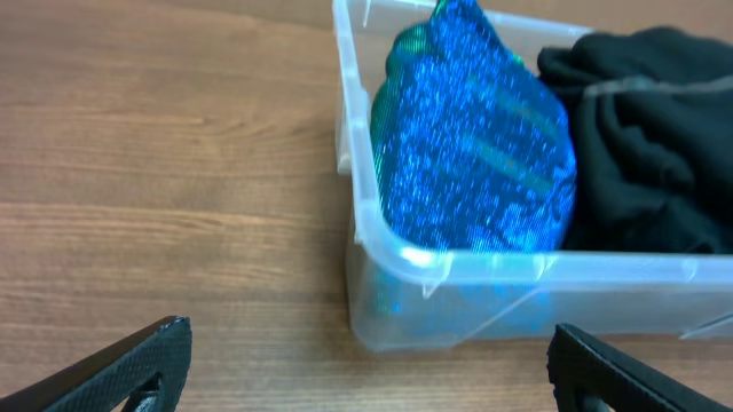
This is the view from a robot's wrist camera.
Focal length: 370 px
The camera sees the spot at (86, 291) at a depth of 24.3 cm.
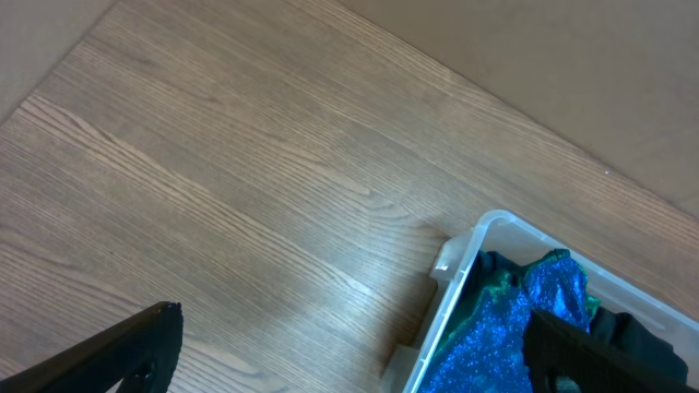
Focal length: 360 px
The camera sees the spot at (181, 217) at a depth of 47.8 cm.
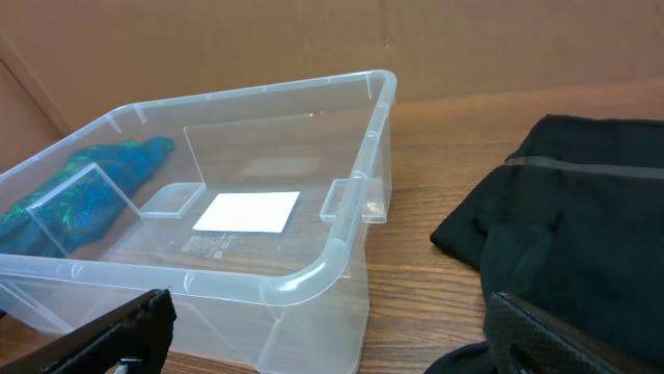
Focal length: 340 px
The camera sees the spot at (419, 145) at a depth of 47.3 cm.
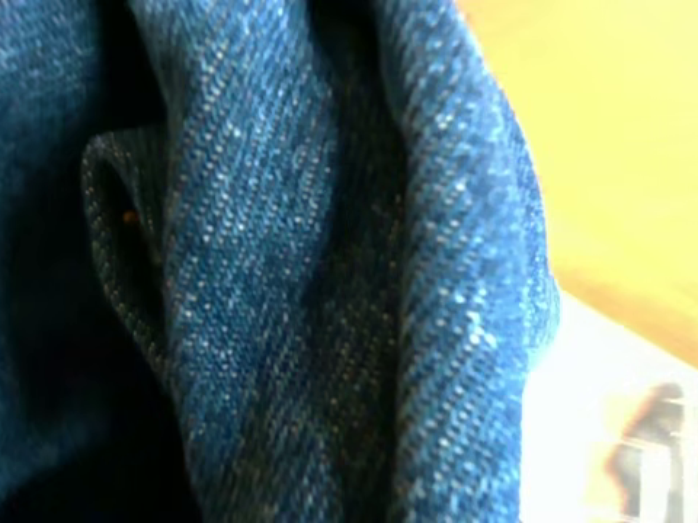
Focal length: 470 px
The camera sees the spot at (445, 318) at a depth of 6.7 cm.
